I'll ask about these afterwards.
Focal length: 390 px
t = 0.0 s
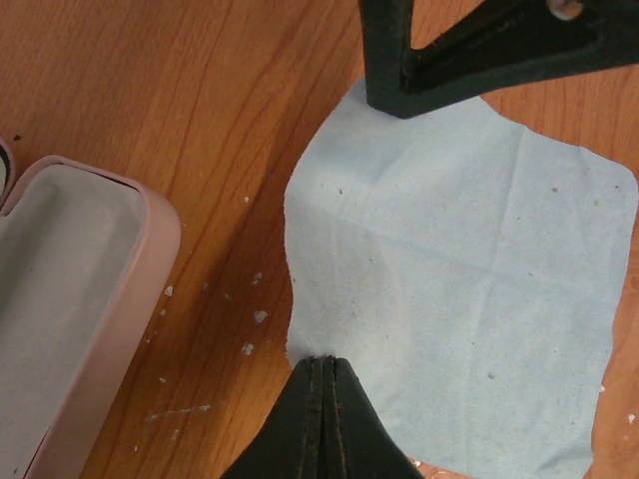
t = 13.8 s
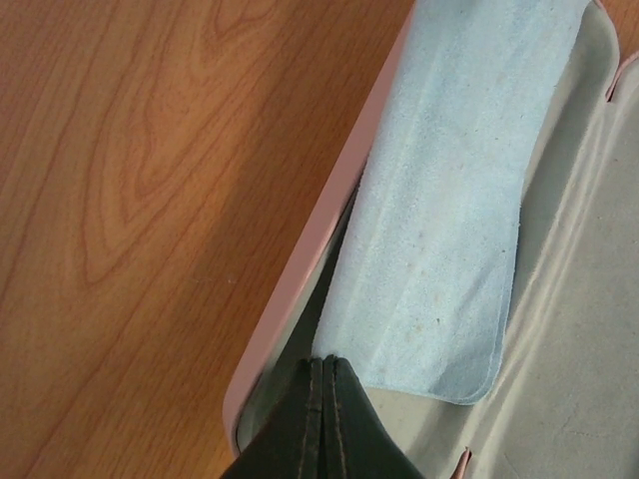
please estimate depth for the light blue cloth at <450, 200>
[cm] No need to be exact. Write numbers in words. Eleven centimetres.
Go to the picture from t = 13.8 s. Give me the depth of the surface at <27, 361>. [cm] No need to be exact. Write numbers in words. Thirteen centimetres.
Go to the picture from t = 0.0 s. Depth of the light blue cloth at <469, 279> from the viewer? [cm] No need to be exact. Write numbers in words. Fifteen centimetres.
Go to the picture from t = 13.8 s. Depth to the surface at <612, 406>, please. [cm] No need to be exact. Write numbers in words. Eleven centimetres.
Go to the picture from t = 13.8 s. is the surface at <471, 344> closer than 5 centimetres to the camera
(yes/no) No.
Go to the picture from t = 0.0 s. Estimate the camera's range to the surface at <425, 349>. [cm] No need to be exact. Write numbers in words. Fourteen centimetres.
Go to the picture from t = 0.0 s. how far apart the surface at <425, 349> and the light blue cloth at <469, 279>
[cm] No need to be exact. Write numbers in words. Three centimetres.
